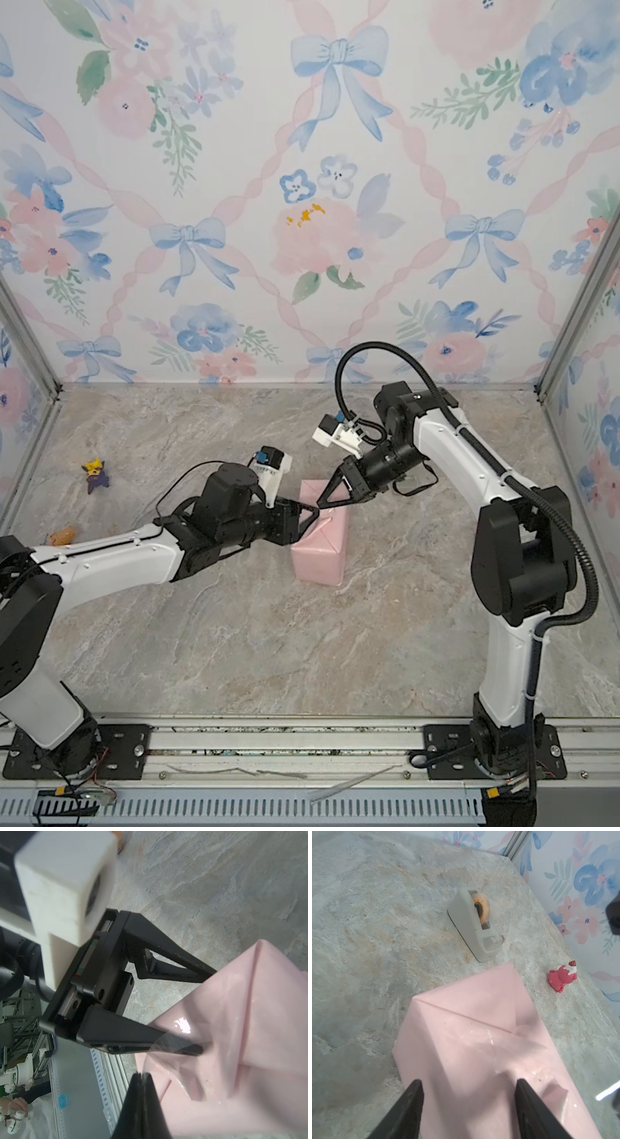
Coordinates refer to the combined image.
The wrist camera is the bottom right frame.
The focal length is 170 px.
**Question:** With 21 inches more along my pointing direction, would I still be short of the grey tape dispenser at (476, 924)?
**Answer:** No.

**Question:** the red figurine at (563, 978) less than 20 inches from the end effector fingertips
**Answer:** Yes.

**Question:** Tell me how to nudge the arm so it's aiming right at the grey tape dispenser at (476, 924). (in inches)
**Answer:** Right 0 inches, up 2 inches.

